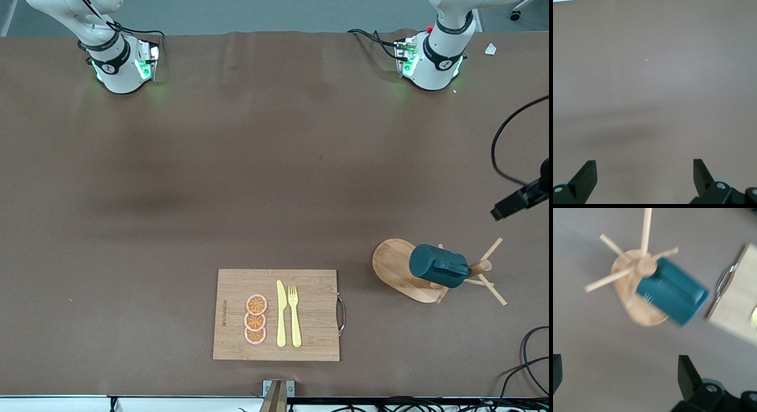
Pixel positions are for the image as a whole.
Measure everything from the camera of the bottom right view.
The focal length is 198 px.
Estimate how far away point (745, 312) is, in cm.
56.9
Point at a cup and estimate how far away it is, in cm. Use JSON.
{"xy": [671, 298], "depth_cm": 29.6}
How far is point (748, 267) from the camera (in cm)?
54.9
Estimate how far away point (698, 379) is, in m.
0.117
